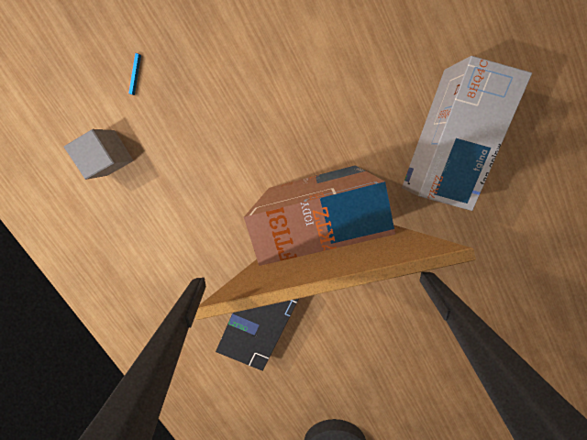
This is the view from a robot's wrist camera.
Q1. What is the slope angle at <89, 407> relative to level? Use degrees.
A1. 90

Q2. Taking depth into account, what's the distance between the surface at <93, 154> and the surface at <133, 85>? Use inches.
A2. 3

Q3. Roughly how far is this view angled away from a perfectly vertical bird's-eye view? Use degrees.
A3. 15

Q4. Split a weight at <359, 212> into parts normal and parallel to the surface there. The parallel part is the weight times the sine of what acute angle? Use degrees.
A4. 0

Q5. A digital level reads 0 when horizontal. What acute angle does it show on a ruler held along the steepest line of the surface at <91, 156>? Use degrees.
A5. 0

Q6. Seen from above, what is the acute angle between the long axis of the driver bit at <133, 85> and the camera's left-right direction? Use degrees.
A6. 72

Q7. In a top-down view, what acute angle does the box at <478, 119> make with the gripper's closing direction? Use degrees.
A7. 74

